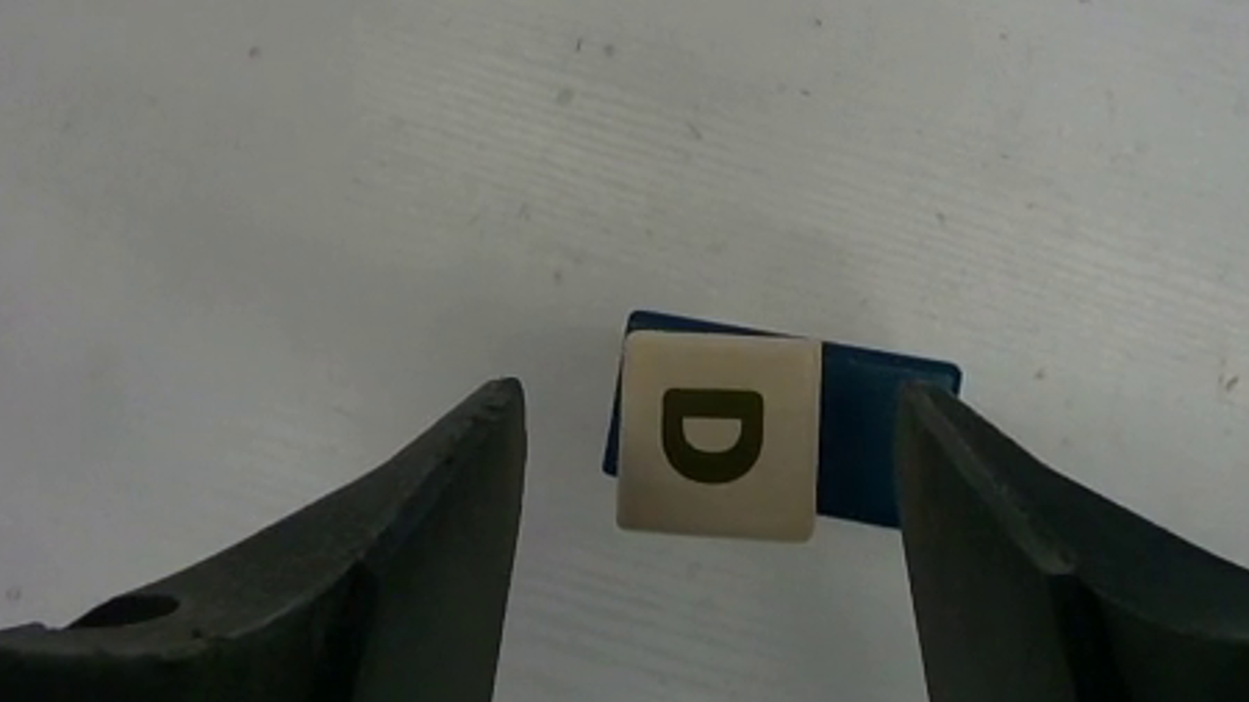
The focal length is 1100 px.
Is the tan wooden block near (717, 448) narrow enough for the robot's fingers, which open to 47 millimetres? Write 1 for yes and 0 for no.
1

answer left or right: which way must the dark blue block near (859, 425) move to be horizontally centred in the image?
left

